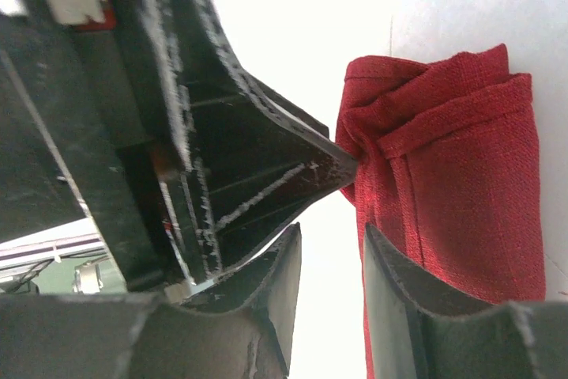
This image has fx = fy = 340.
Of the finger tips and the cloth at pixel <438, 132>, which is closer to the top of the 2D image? The cloth at pixel <438, 132>.
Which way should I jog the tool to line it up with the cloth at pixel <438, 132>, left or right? Right.
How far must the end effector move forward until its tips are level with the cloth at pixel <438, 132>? 12 mm.
